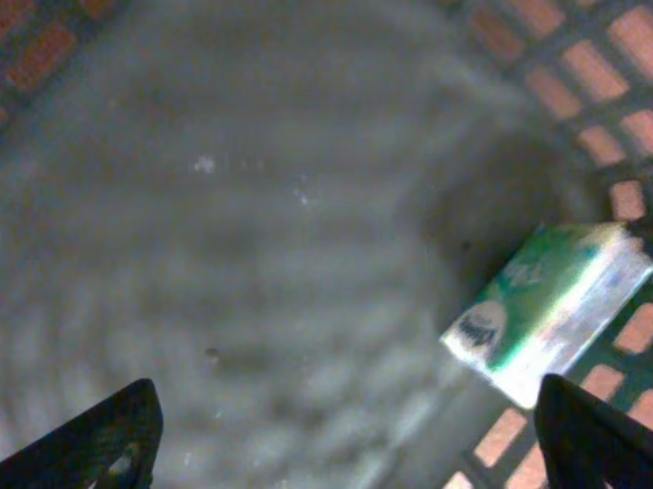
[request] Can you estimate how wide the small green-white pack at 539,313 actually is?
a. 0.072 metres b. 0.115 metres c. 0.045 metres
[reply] c. 0.045 metres
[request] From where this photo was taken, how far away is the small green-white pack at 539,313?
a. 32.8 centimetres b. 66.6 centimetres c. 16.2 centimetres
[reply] c. 16.2 centimetres
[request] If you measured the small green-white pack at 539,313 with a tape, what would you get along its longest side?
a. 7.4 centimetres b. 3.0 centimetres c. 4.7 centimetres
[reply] a. 7.4 centimetres
